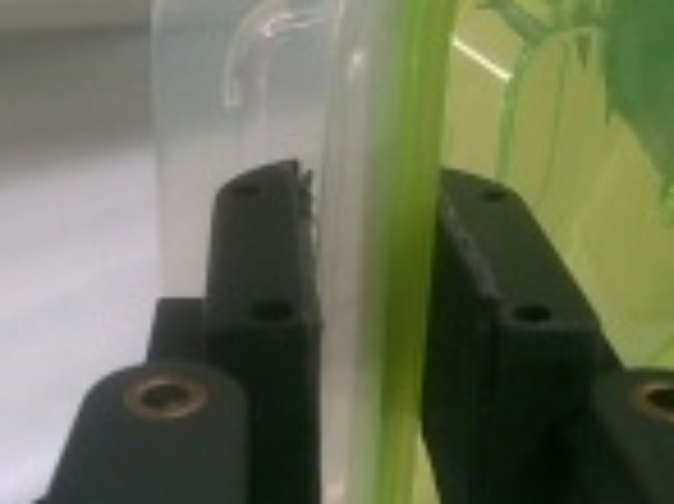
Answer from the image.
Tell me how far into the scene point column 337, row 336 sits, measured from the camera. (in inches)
3.9 inches
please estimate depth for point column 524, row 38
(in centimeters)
16.8 centimeters
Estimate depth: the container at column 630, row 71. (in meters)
0.183 meters
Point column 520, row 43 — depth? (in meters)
0.167 meters
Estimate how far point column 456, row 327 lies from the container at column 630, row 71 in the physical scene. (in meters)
0.109 meters
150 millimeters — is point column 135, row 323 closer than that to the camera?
No
